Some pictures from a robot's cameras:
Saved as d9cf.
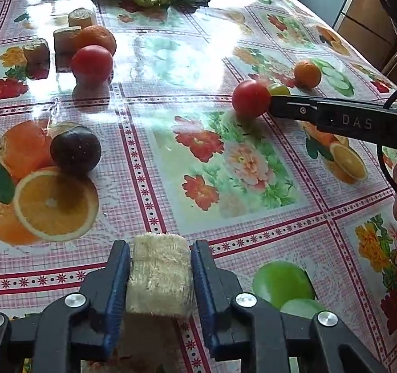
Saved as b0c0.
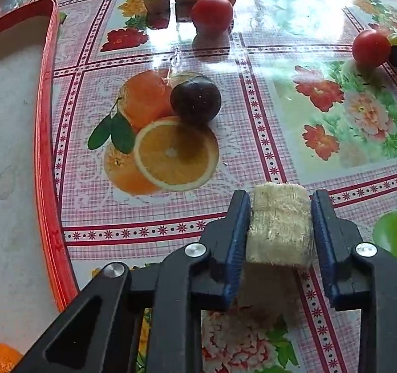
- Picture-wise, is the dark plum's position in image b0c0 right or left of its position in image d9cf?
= right
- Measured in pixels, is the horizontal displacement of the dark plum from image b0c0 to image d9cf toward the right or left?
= left
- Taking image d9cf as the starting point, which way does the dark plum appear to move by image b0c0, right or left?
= right
